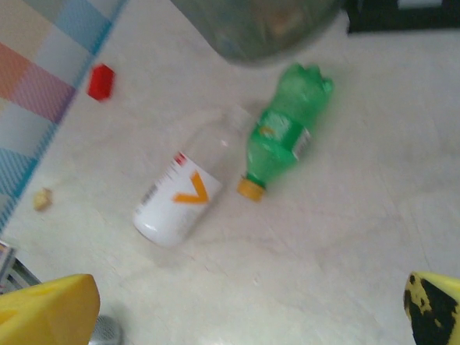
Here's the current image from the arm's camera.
Input: Please say distance from gripper finger tip until the green bottle near (x=279, y=137).
Output: 23.5cm.
Input: How far is the labelled bottle near (x=175, y=202) from where the fingertips are?
Output: 25.9cm.
